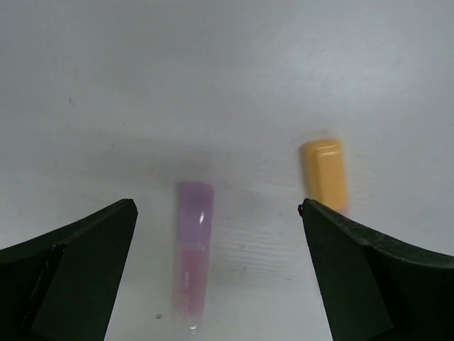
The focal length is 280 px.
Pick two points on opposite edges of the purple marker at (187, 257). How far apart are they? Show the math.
Actual span ≈ 2.3 cm
Opposite edges: (177, 257), (208, 258)
Apparent span = sqrt((208 - 177)^2 + (258 - 257)^2) = 31 px
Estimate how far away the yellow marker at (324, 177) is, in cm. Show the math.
Actual span ≈ 2.5 cm
Opposite edges: (306, 179), (345, 175)
Apparent span = sqrt((345 - 306)^2 + (179 - 175)^2) = 39 px
Depth = focal length * actual span / apparent span = 280 * 2.5 / 39 = 17.9 cm
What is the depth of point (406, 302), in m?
0.065
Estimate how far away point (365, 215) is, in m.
0.192
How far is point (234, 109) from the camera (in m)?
0.181
